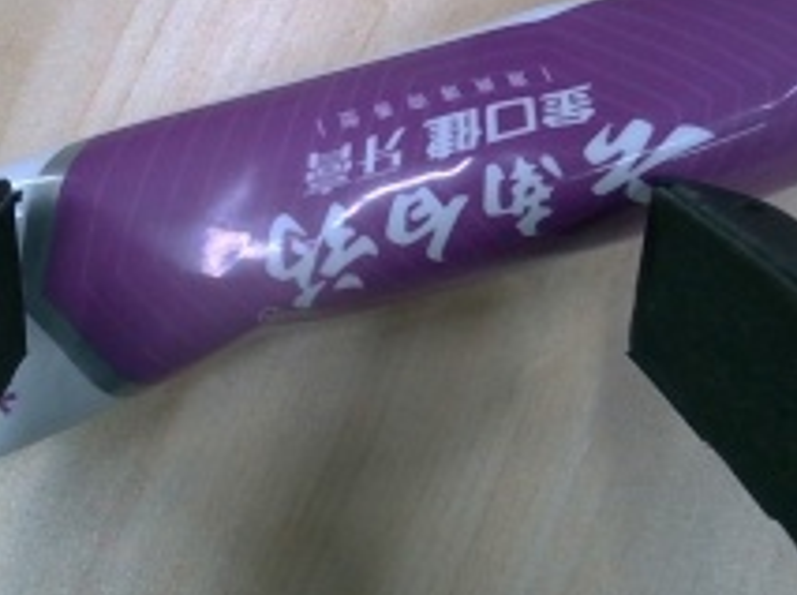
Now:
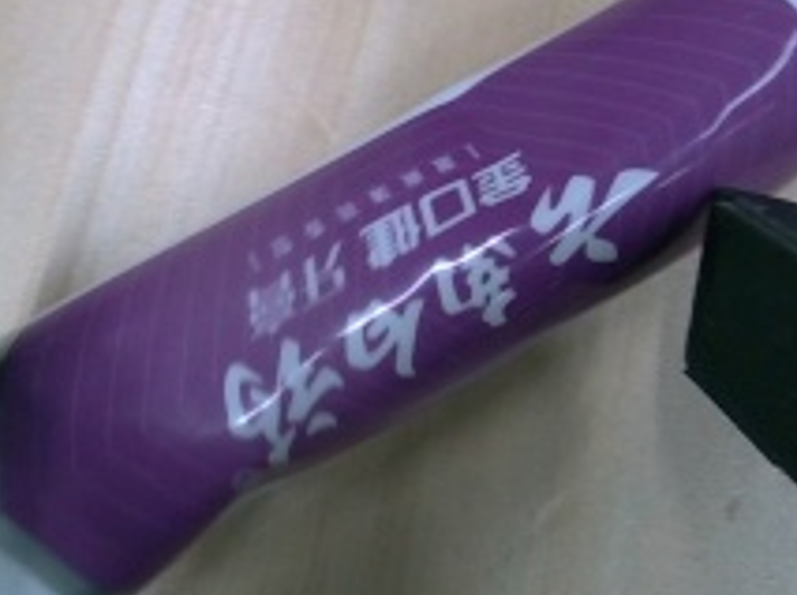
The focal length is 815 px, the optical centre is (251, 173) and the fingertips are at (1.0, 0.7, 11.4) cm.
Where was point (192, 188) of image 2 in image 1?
[255, 33]
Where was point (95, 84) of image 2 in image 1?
out of view
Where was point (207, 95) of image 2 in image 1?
out of view
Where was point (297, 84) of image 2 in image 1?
out of view
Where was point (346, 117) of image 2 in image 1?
out of view
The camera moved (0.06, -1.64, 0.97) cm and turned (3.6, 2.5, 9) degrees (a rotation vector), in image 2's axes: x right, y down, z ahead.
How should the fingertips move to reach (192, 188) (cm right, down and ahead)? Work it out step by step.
Same point in image 1: (255, 33)
Lens distortion: small
Without the rotation = (255, 33) rotated by (-3.6, -2.5, -9) degrees = (202, 89)
Shift in y = 89 - 188 = -99 px
Pixels from centre = 89 - 173 = -84 px
Depth = (focal length · move down - pixels from centre · move ahead) / shift = (815 · (-1.64) - (-84) · 0.97) / (-99) = (-1336.6 - (-81.48)) / (-99) = -1255.12 / (-99) = 12.7 cm
Right of the camera = (x - centre x) · depth / focal length = (192 - 251) · 12.7 / 815 = -0.9 cm
Down from the camera = (y - centre y) · depth / focal length = (188 - 173) · 12.7 / 815 = 0.2 cm
From the fingertips = (right, down, depth) - fingertips = (-0.9, 0.2, 12.7) - (1.0, 0.7, 11.4) = (-1.9, -0.5, 1.3) cm
Between the fingers? maybe
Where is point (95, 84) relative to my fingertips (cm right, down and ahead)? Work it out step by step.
Same point in image 1: out of view, so can't triangulate
Depth ≈ 12.9 cm
Right of the camera = (x - centre x) · depth / focal length = (95 - 251) · 12.9 / 815 = -2.5 cm
Down from the camera = (y - centre y) · depth / focal length = (84 - 173) · 12.9 / 815 = -1.4 cm
From the fingertips = (right, down, depth) - fingertips = (-2.5, -1.4, 12.9) - (1.0, 0.7, 11.4) = (-3.5, -2.1, 1.5) cm
Between the fingers? no
